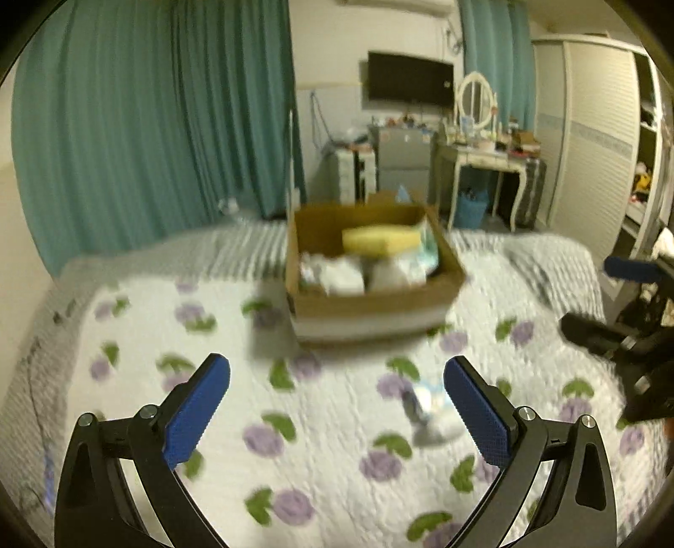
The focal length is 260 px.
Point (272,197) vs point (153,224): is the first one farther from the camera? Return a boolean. true
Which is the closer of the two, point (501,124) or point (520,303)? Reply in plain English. The closer one is point (520,303).
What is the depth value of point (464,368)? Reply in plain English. Point (464,368) sits about 0.3 ft away.
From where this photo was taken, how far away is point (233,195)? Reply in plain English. 6.6 ft.
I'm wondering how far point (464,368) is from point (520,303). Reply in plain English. Best guess: 1.1 ft.
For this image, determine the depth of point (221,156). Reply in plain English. Around 6.0 ft.
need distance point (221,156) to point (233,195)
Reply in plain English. Roughly 1.2 ft.
